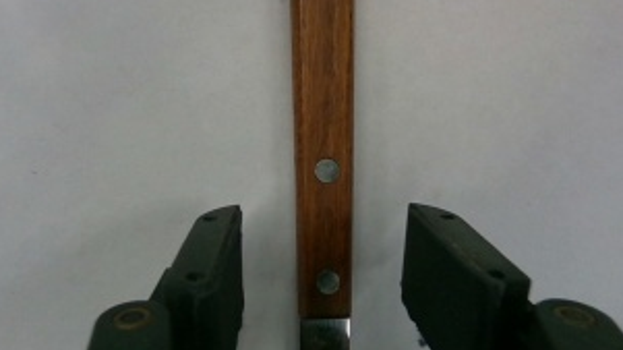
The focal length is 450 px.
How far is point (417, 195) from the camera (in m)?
0.121
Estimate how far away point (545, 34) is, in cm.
12.2
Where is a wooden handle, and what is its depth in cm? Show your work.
Location: (332, 257)
Opposite edges: (297, 139), (352, 139)
Size in pixels = 352 - 297 = 55 px
Physical size ≈ 1.4 cm
Depth = focal length · physical size / size in pixels = 450 · 1.4 / 55 = 11.5 cm
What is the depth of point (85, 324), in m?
0.117
